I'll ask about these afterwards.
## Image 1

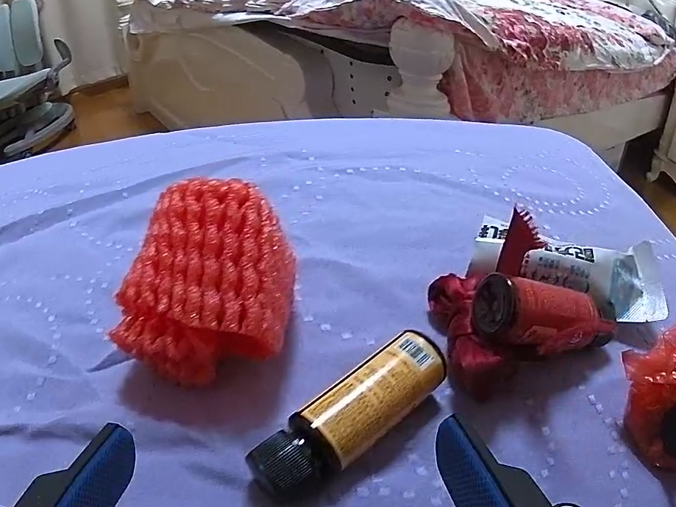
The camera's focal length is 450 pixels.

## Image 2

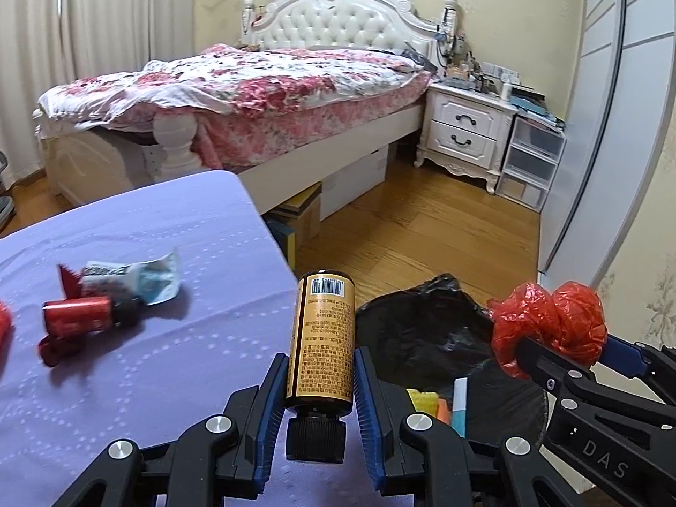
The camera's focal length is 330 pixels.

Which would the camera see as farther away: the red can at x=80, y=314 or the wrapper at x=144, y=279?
The wrapper is more distant.
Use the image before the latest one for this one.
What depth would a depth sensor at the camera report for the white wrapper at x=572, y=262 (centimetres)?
Close to 16.2 centimeters.
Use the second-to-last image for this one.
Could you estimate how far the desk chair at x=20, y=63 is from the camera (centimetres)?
Somewhere near 176.2 centimeters.
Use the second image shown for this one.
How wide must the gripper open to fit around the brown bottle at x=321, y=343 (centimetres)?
2.2 centimeters or so.
